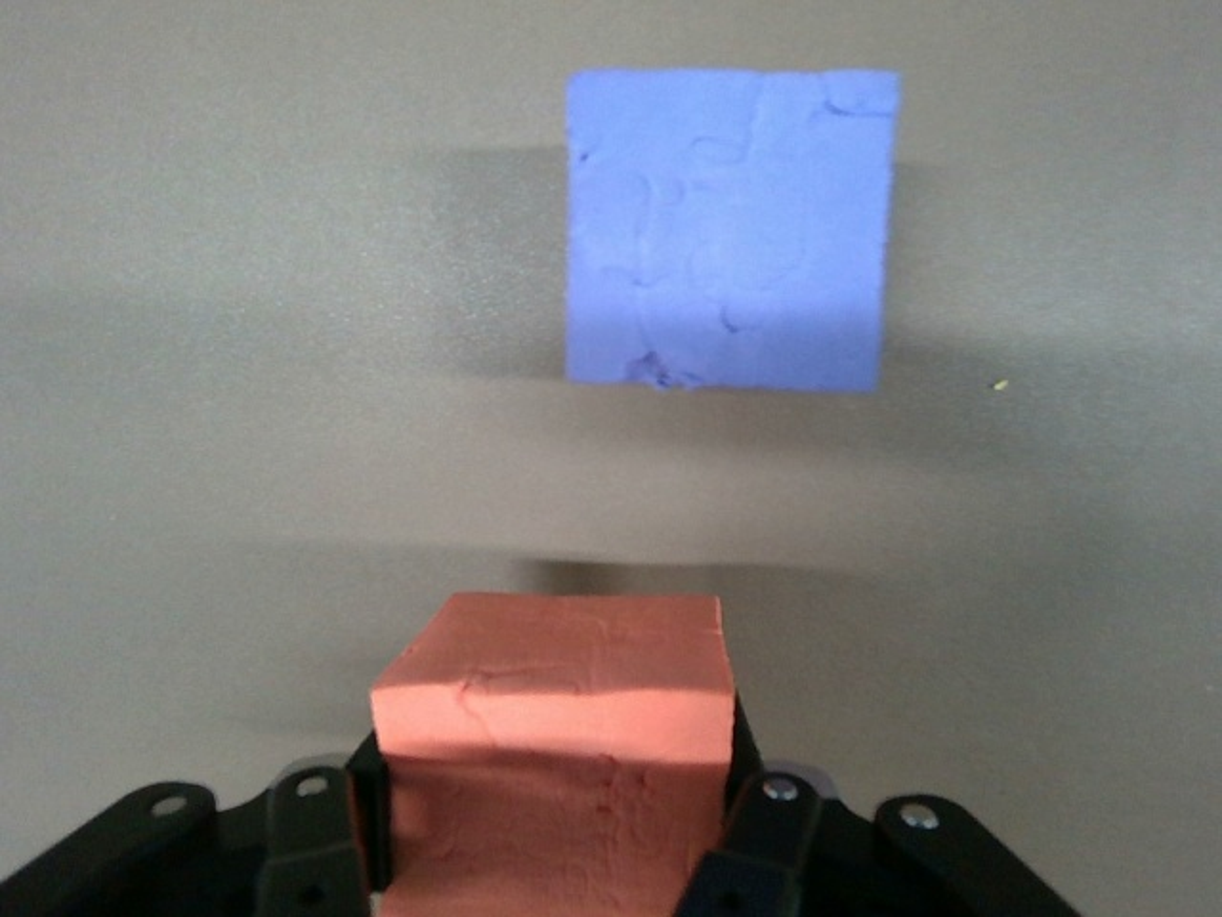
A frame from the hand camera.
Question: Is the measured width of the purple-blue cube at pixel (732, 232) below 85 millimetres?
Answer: Yes

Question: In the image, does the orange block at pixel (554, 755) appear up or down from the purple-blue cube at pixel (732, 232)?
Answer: Down

